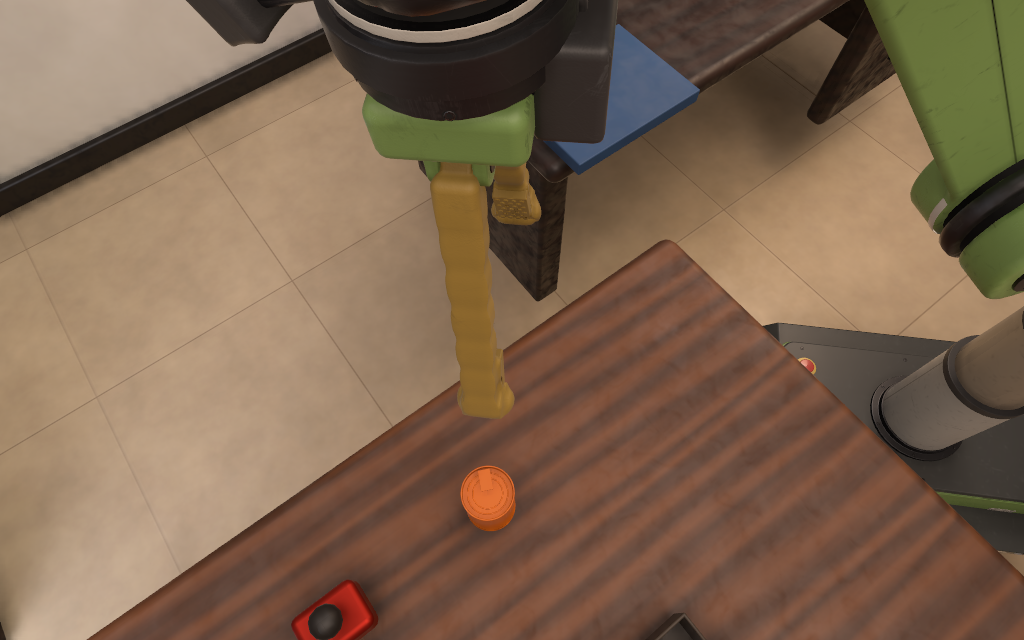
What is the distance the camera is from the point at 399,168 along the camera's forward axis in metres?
2.04

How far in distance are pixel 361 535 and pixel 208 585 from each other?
186 millimetres

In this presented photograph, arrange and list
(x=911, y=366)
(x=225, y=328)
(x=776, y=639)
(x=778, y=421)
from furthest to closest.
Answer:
(x=225, y=328) > (x=911, y=366) > (x=778, y=421) > (x=776, y=639)

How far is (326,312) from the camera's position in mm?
1809

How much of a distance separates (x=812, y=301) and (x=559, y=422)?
127.8 centimetres

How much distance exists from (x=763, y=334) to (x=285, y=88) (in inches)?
76.86

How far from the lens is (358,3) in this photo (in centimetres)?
14.7

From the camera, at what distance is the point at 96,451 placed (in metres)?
1.64

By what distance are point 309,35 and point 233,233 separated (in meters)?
0.79

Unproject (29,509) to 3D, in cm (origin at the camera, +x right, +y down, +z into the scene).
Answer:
(-121.8, 47.9, 157.2)

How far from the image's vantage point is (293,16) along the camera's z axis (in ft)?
6.96

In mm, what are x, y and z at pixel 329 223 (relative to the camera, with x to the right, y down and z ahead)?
(-571, -302, 1948)

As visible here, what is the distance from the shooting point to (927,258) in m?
1.86

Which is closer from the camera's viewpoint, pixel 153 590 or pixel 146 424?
pixel 153 590

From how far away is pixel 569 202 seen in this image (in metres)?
1.97

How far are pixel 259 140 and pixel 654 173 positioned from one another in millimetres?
1323

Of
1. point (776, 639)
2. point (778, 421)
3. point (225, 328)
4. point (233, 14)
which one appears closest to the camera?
point (233, 14)

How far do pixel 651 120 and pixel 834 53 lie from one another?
5.278 ft

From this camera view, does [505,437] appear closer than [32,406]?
Yes

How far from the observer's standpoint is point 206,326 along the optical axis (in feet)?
5.89

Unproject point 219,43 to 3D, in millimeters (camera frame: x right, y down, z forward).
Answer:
(-954, -902, 2031)

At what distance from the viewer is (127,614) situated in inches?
29.00

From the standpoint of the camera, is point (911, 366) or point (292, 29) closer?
point (911, 366)
